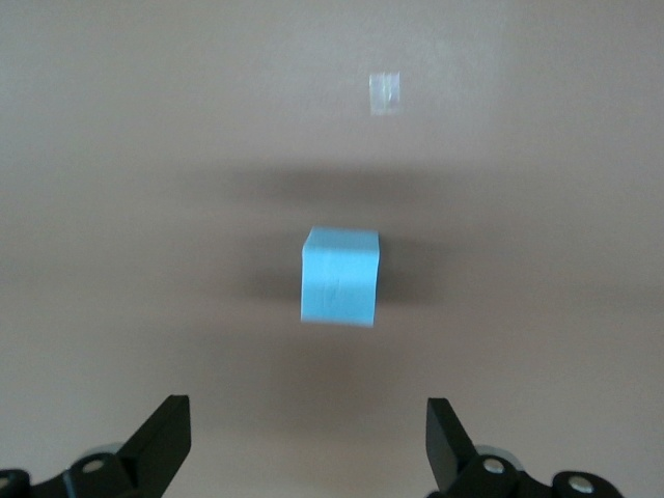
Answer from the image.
### What distance separates the spot at pixel (151, 480) from the camera? Tell me briefly.
About 0.119 meters from the camera.

### the spot at pixel (94, 282) or the spot at pixel (492, 469) nearer to camera
Tell me briefly.
The spot at pixel (492, 469) is closest.

### is the spot at pixel (540, 412) closer than 0.9 meters to the camera
yes

### Compute the depth of the spot at pixel (407, 101) in camera coordinates. Tell me briefly.
About 0.320 meters from the camera.

### Kindly provide the distance between the spot at pixel (540, 412) and the spot at pixel (151, 480). Tell me briefly.
Somewhere around 0.408 meters.

### Tell me the distance from the viewpoint to the spot at pixel (646, 223). Tell me briefly.
It's about 0.342 meters away.

### Depth to the spot at pixel (276, 269), please. Tell me briefly.
About 0.375 meters.

